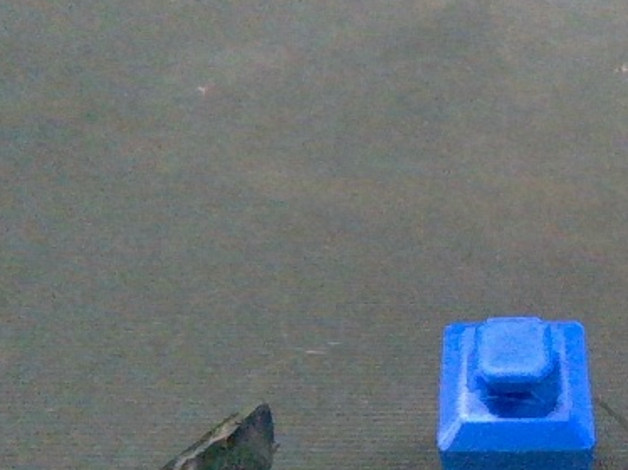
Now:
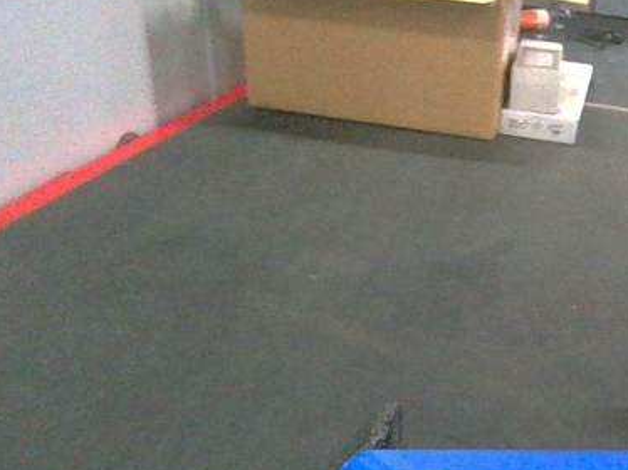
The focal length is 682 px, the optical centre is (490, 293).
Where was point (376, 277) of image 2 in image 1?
[305, 72]
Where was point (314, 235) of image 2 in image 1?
[203, 19]
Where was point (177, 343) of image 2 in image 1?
out of view
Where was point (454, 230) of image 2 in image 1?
out of view
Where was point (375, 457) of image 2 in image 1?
on the gripper
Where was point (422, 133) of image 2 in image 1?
out of view
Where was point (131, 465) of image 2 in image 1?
out of view
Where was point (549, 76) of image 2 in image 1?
out of view
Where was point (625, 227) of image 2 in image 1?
out of view
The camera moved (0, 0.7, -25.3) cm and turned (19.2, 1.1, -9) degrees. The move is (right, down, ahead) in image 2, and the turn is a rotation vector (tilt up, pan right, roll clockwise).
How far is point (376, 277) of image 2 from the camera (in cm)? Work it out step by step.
Match in image 1: (305, 72)
Lens distortion: small
With the camera's turn undone = (305, 72) rotated by (-19.2, -1.1, 9) degrees = (319, 281)
Disparity in x = 319 − 376 = -57 px
Pixels from centre = 319 − 490 = -171 px
Depth = (focal length × move right − pixels from centre × move ahead) / disparity = (682 × 0 − (-171) × (-25.3)) / (-57) = (0 − 4326.3) / (-57) = -4326.3 / (-57) = 75.9 cm
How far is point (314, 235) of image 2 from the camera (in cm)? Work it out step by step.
Match in image 1: (203, 19)
Lens distortion: small
With the camera's turn undone = (203, 19) rotated by (-19.2, -1.1, 9) degrees = (237, 221)
Disparity in x = 237 − 314 = -77 px
Pixels from centre = 237 − 490 = -253 px
Depth = (focal length × move right − pixels from centre × move ahead) / disparity = (682 × 0 − (-253) × (-25.3)) / (-77) = (0 − 6400.9) / (-77) = -6400.9 / (-77) = 83.1 cm
